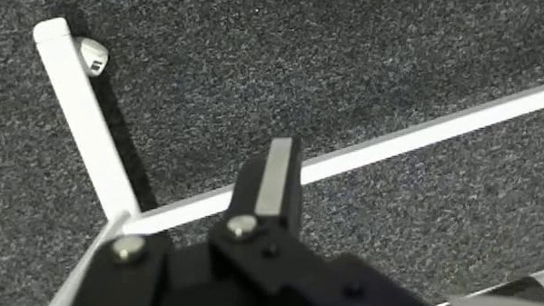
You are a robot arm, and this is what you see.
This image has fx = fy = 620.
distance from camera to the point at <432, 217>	1.29 m
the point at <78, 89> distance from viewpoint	1.13 m
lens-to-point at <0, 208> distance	1.30 m
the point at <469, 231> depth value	1.30 m
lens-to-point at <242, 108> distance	1.23 m
